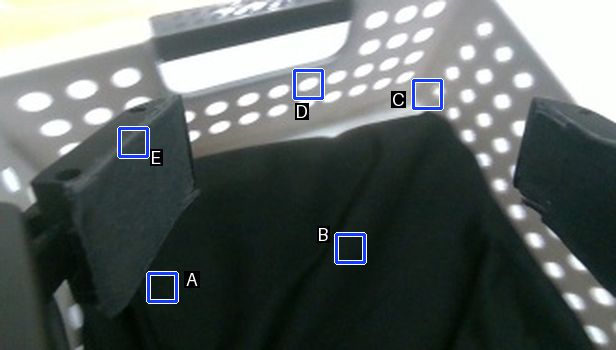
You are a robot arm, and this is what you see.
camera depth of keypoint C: 22 cm
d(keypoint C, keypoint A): 16 cm
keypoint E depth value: 8 cm
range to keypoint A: 15 cm
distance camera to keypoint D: 19 cm
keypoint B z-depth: 17 cm
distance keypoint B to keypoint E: 11 cm
